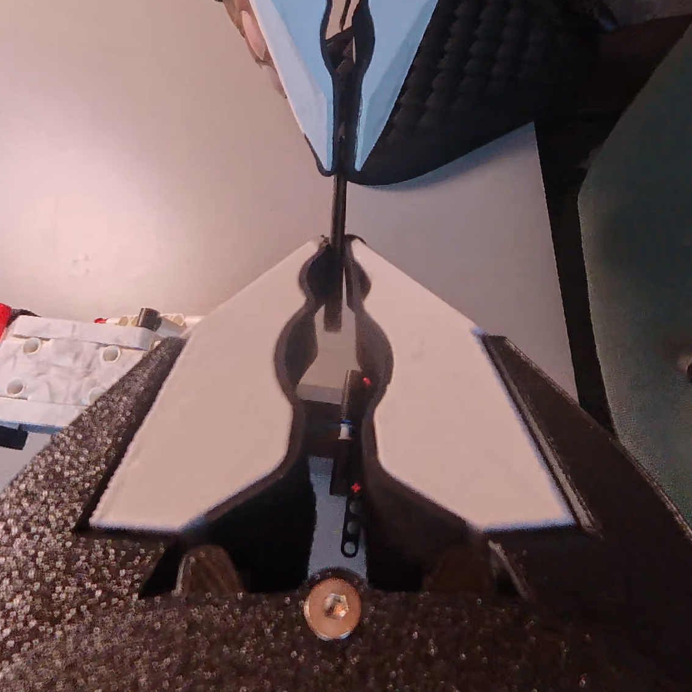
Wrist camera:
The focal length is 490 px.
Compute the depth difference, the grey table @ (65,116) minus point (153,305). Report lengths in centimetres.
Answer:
The grey table @ (65,116) sits 6.7 centimeters further back.
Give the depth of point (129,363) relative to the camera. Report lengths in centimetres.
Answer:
Around 18.8 centimeters.
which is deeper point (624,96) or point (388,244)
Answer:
Point (624,96) is further.
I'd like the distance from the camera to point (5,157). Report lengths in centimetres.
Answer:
Close to 35.4 centimeters.
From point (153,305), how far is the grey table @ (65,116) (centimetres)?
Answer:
It comes to 19.2 centimeters.
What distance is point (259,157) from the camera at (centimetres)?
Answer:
Point (259,157) sits about 31.4 centimeters away.
